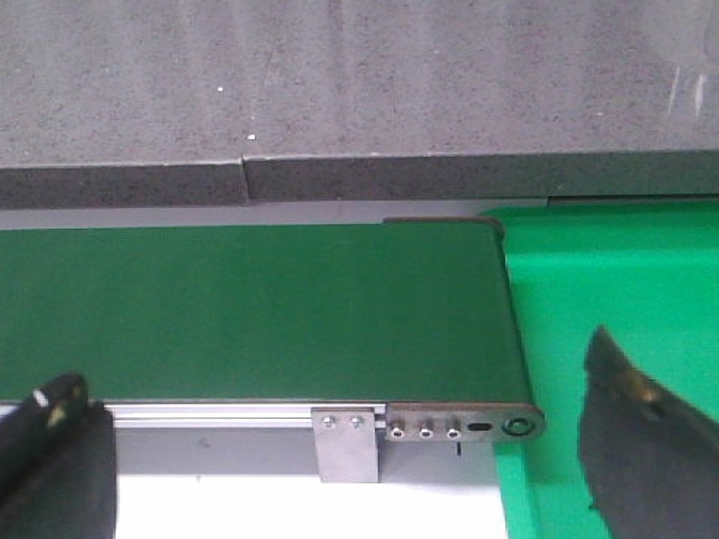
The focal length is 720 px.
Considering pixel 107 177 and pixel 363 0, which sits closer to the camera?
pixel 107 177

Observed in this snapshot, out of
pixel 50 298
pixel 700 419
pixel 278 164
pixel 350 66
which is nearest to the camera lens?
pixel 700 419

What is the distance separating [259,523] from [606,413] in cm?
34.2

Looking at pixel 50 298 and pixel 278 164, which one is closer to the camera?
pixel 50 298

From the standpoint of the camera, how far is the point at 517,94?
56.6 centimetres

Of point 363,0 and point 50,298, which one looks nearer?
point 50,298

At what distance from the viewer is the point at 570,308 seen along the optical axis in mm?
524

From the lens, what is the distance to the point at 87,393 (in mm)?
106

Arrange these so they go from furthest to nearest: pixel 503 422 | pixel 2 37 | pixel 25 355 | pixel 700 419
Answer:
1. pixel 2 37
2. pixel 25 355
3. pixel 503 422
4. pixel 700 419

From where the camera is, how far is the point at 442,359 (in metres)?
0.403

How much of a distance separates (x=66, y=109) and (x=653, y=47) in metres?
0.496

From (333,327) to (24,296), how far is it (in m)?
0.199

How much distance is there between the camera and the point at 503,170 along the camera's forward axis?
0.516 metres

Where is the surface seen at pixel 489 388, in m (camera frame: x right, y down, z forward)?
(0.068, 0.062, 0.388)

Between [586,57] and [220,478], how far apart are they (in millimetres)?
443

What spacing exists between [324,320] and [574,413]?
16.6cm

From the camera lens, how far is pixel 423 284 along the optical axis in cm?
44.7

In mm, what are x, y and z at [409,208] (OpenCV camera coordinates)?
(37, -46, 543)

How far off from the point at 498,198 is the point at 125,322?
0.281 metres

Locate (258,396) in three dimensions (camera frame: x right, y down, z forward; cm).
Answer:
(-5.4, 6.8, 38.9)

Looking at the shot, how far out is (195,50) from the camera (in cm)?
65.7

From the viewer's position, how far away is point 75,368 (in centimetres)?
40.8

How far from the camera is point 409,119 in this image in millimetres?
547
